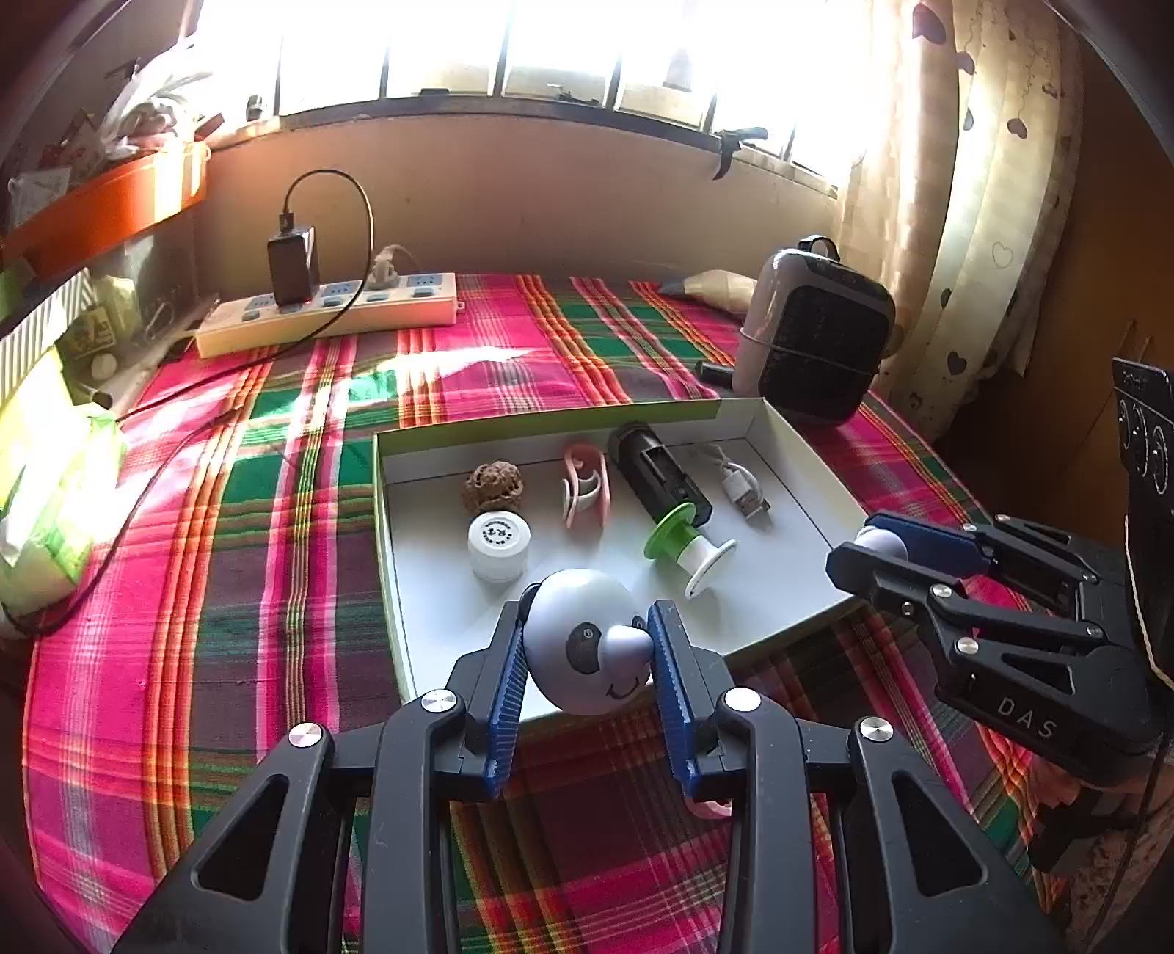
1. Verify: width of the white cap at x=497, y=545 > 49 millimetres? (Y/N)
N
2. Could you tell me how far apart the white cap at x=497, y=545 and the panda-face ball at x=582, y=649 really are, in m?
0.090 metres
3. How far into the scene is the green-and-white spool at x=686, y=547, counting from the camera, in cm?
19.8 centimetres
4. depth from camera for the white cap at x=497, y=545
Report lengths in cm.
18.6 centimetres
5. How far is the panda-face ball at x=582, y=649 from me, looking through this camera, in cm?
10.6 centimetres
